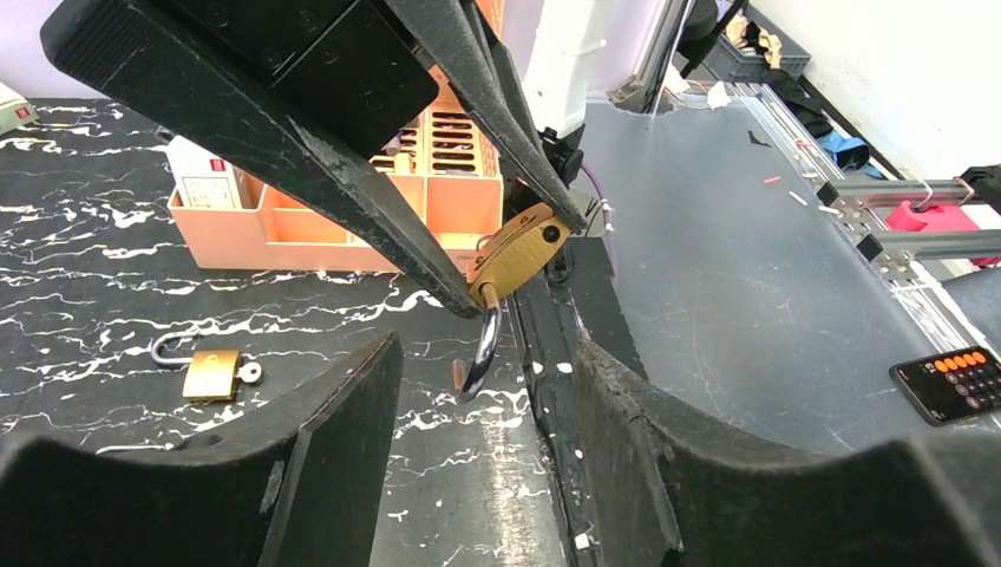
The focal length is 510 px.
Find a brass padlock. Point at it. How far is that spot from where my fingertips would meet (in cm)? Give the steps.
Where the fingertips would meet: at (483, 349), depth ≈ 14.9 cm
Brass padlock: at (217, 369), depth ≈ 46.0 cm
Ahead = object depth − fingertip depth = 46.0 − 14.9 = 31.1 cm
Right of the fingertips ≈ -24.5 cm
Down from the fingertips ≈ 5.5 cm
Distance = √(ahead² + right² + down²) = √(31.1² + (-24.5)² + 5.5²) = 40.0 cm
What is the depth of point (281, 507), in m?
0.07
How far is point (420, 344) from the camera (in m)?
0.52
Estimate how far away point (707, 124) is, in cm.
85.0
